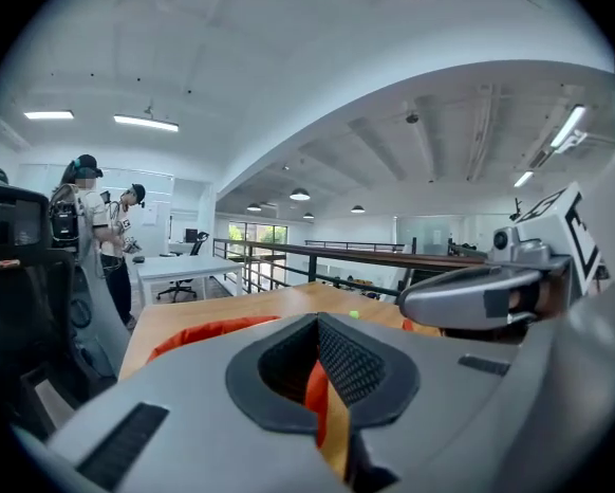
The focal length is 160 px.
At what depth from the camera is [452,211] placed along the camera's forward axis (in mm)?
3932

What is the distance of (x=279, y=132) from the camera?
1629 mm

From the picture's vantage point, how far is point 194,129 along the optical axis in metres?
2.77

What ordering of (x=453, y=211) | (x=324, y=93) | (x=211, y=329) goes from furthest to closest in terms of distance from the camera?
1. (x=453, y=211)
2. (x=324, y=93)
3. (x=211, y=329)

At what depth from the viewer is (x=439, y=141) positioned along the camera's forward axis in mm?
2557

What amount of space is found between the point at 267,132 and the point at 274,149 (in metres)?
0.42

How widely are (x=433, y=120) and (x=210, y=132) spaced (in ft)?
16.11

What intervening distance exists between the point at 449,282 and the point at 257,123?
118.97 inches

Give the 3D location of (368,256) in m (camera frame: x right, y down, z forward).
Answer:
(0.378, 0.065, 0.952)

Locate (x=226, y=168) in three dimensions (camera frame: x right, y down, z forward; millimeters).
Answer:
(-1876, -1763, 3214)

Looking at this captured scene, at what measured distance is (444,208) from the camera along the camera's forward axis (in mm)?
4101

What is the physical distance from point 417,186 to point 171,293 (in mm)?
7132

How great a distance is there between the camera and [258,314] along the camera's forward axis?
608 millimetres

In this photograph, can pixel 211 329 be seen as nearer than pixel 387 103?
Yes

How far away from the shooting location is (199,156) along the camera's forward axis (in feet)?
10.19

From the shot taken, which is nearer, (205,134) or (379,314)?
(379,314)

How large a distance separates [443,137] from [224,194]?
5363 millimetres

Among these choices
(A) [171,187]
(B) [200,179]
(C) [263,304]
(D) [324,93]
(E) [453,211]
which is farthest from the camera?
(E) [453,211]

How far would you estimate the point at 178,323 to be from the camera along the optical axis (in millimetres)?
455

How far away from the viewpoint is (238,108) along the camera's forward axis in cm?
233.7

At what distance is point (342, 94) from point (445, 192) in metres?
5.23

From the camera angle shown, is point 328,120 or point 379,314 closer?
point 379,314

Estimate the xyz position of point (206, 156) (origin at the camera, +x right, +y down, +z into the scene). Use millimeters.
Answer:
(-2511, -2186, 3217)
